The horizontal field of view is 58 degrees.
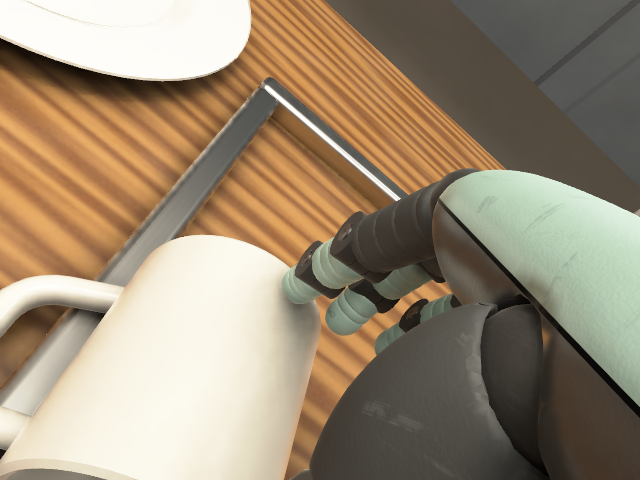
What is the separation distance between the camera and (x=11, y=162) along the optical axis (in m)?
0.252

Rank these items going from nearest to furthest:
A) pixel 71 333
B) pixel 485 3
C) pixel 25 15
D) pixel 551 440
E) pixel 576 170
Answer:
1. pixel 551 440
2. pixel 71 333
3. pixel 25 15
4. pixel 485 3
5. pixel 576 170

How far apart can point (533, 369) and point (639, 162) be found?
0.871 m

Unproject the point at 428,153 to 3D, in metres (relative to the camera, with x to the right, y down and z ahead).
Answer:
(0.095, -0.076, 0.510)

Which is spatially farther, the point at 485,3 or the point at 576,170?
the point at 576,170

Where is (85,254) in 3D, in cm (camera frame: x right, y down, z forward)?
(-10.1, 0.6, 25.0)

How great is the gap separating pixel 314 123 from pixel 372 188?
6.0cm

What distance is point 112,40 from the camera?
310mm

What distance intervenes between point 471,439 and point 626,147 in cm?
86.0

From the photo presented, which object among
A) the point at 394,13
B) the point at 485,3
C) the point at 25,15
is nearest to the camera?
the point at 25,15

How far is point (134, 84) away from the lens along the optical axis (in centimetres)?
32.6

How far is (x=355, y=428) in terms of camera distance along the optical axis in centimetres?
8.2

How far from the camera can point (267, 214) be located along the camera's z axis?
33.6 centimetres

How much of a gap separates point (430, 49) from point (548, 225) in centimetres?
112.4

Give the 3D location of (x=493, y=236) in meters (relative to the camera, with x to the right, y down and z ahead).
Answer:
(0.028, -0.001, 0.092)

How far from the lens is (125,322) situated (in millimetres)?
179

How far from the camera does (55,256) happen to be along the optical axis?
0.241 metres

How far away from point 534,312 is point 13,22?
0.283m

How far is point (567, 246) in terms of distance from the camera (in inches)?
3.09

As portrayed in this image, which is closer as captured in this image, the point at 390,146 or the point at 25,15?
the point at 25,15

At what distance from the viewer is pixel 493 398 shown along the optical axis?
0.074 meters

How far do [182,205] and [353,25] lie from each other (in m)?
0.965

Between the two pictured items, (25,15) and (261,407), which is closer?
(261,407)
